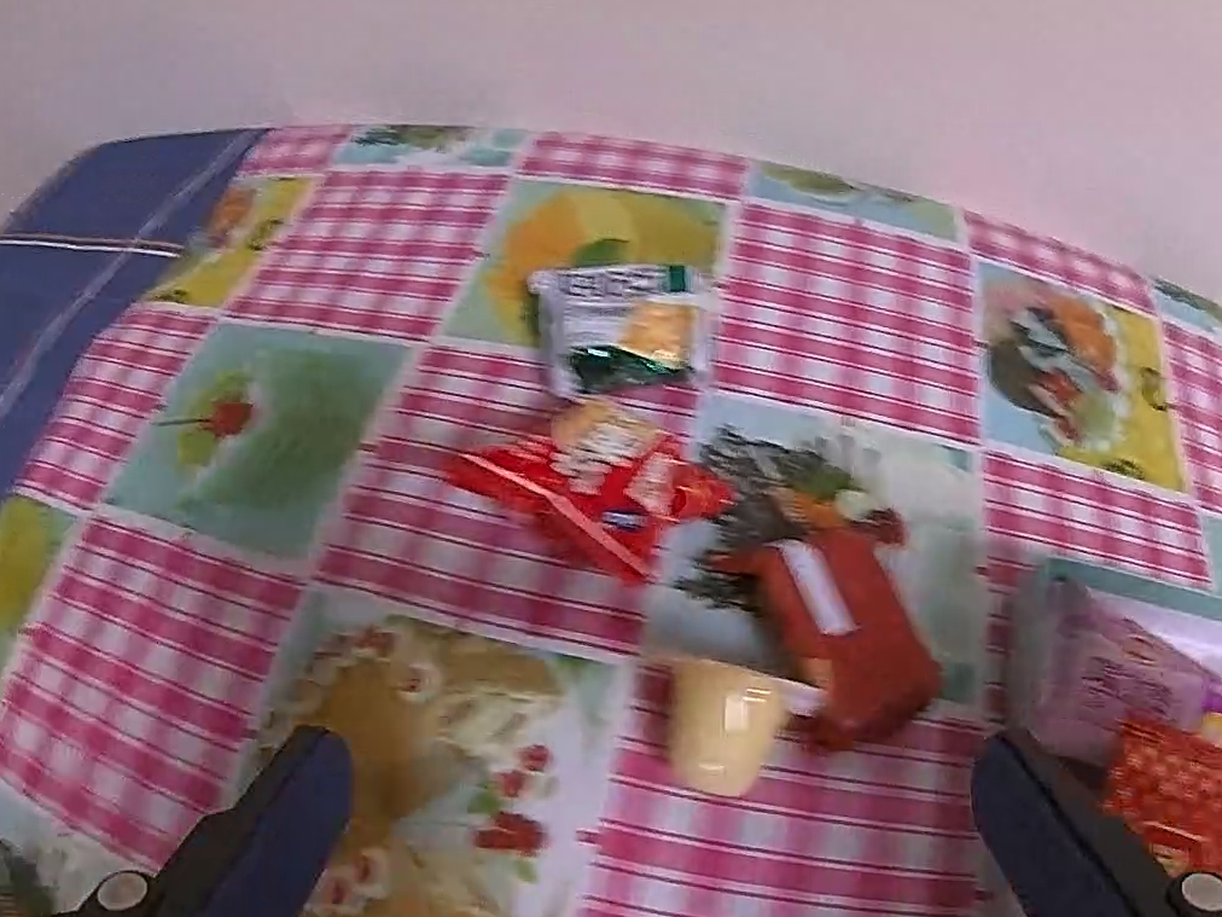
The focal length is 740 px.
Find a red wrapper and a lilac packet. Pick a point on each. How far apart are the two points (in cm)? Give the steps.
Red wrapper: pixel (603, 481), depth ≈ 22.2 cm
Lilac packet: pixel (1106, 672), depth ≈ 20.6 cm
Gap across the image ≈ 17.3 cm
Depth gap = 22.2 - 20.6 = 1.6 cm
Straight-line distance = √(gap across the image² + depth gap²) = √(17.3² + 1.6²) = 17.4 cm
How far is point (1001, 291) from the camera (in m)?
0.34
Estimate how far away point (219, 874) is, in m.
0.07
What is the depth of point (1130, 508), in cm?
28.5
